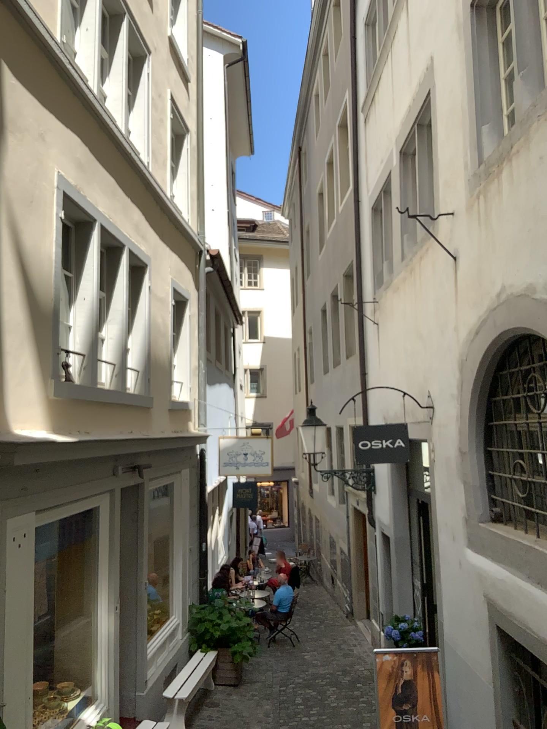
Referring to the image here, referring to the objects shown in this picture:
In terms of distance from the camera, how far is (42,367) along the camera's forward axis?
14.7 ft

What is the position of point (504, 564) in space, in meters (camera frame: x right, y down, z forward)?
(1.70, 1.49, 4.53)

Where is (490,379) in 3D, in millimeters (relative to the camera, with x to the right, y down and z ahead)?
(1683, 128, 4785)

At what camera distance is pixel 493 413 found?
15.7ft

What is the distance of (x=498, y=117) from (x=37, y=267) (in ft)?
11.5

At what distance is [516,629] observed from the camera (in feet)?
14.7

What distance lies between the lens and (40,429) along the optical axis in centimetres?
438

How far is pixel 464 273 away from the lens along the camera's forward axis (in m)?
4.95

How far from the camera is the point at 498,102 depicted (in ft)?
14.4

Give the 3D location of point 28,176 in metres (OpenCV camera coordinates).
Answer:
(-1.77, -1.34, 4.40)

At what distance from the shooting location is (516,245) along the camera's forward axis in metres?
4.11

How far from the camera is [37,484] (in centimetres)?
434

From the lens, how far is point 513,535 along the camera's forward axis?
14.6ft

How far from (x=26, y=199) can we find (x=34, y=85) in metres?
1.14
